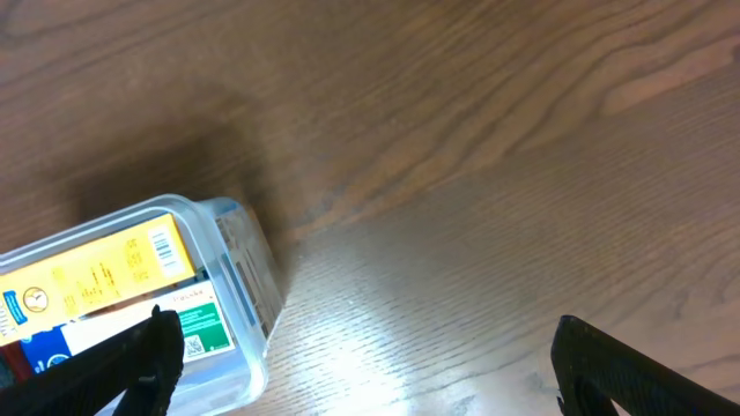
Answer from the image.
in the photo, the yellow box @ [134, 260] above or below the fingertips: Above.
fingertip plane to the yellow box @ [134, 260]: 0.11 m.
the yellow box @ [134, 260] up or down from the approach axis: Down.
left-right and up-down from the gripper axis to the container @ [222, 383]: 0.10 m left and 0.14 m down.
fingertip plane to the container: 0.11 m.
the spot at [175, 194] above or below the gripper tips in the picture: Above.
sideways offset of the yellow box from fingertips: 0.14 m left.
